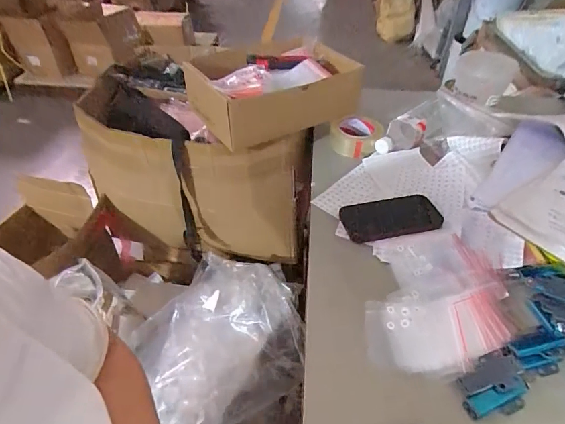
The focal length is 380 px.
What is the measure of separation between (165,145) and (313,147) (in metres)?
0.302

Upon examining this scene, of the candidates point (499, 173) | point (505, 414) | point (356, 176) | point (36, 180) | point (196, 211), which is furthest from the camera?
point (36, 180)

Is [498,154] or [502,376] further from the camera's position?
[498,154]

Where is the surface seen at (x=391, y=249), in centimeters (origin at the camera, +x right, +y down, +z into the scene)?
(17.4, 6.0, 60.8)

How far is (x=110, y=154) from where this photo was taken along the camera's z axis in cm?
85.5

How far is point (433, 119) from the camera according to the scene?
0.877 m

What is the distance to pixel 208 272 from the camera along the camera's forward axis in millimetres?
962

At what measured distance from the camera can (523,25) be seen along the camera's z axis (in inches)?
62.89

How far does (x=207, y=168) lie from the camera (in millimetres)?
798

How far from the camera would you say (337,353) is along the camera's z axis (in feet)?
1.615

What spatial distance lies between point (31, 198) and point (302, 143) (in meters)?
0.804

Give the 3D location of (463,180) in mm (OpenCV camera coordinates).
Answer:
(329, -57, 692)

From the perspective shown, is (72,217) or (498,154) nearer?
(498,154)

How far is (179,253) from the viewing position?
42.54 inches

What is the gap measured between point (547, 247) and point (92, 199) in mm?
980

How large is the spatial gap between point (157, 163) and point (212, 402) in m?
0.495

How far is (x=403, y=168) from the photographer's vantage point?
30.47 inches

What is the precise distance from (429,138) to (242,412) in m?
0.702

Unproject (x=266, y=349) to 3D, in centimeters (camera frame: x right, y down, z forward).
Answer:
(-3.5, 29.7, 82.2)

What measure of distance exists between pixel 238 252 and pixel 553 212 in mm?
712

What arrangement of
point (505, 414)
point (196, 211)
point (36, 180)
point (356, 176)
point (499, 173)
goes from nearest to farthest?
point (505, 414) → point (499, 173) → point (356, 176) → point (196, 211) → point (36, 180)

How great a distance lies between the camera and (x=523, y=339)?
1.595 ft
